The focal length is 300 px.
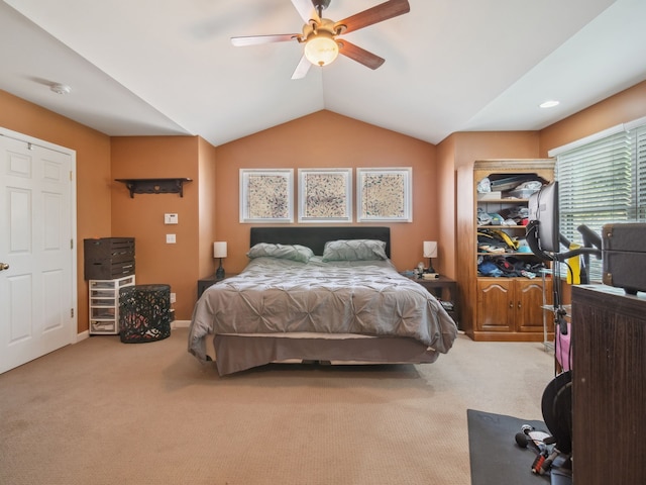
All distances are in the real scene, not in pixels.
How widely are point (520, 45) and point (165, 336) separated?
4.27 metres

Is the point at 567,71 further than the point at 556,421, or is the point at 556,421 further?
the point at 567,71

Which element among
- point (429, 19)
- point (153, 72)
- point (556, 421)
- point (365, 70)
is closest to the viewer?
point (556, 421)

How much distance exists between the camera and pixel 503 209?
12.3 feet

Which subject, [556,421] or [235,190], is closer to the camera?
[556,421]

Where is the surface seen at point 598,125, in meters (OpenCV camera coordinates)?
(2.60, -1.10, 2.87)

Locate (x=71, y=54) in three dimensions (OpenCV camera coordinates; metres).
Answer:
(-1.78, -1.33, 2.14)

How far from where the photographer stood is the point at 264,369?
265cm

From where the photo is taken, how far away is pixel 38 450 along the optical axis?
5.47 feet

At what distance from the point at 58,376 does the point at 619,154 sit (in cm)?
521

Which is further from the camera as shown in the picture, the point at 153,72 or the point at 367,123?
the point at 367,123

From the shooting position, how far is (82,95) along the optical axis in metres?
2.76

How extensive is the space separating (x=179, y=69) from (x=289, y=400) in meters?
2.84

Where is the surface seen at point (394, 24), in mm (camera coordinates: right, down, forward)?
(540, -1650, 2301)

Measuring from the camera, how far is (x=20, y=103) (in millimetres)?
2793

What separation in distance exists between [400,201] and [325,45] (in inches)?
108

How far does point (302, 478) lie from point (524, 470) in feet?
3.65

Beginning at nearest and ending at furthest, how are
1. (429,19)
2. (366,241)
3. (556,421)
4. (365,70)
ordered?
1. (556,421)
2. (429,19)
3. (365,70)
4. (366,241)

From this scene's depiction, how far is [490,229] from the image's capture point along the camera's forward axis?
3553 millimetres

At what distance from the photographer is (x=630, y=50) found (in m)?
2.06

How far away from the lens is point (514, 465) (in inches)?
61.6

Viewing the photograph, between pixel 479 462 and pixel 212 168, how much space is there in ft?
14.2

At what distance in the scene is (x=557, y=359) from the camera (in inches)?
83.8
